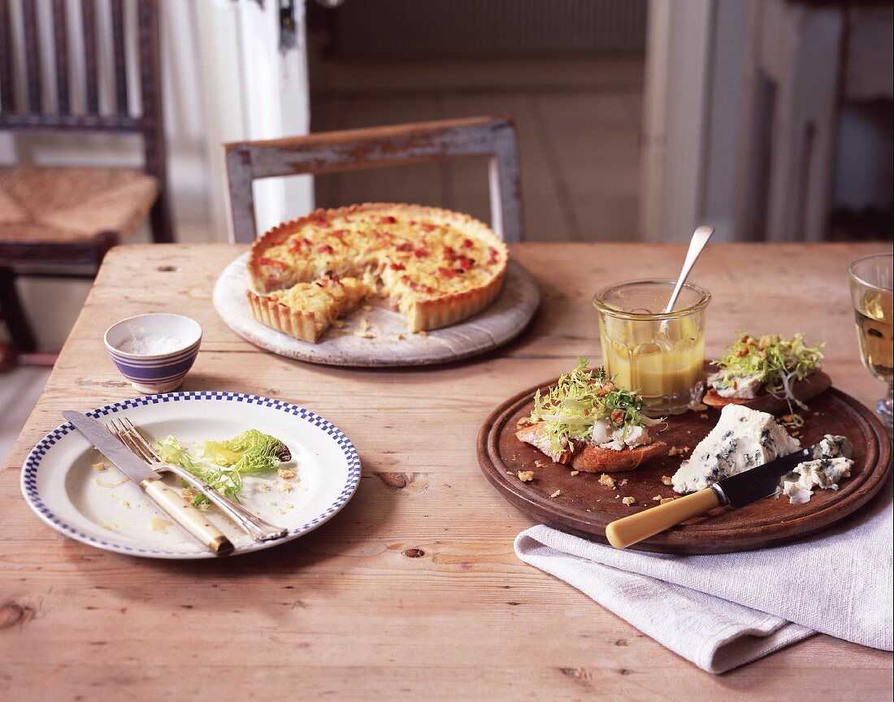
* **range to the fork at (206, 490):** 115.3 centimetres
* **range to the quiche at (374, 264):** 159.1 centimetres
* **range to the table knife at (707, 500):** 114.0 centimetres
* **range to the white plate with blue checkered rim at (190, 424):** 127.6 centimetres
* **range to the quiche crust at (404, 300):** 149.0 centimetres
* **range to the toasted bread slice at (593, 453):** 119.0 centimetres
